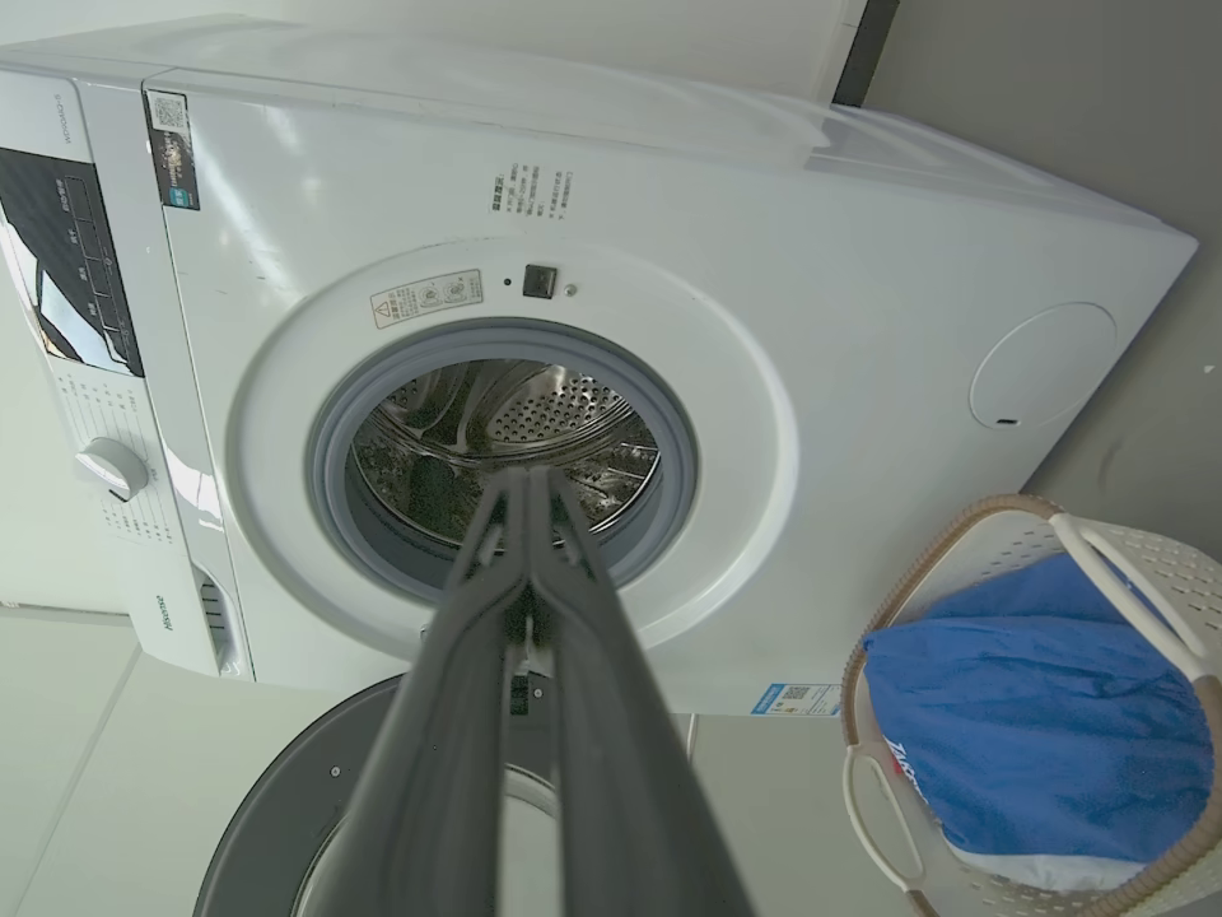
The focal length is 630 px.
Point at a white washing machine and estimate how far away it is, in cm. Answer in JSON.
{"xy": [407, 263], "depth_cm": 42.0}
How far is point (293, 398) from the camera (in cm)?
49.0
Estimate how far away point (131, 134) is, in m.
0.36
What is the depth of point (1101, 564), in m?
0.33
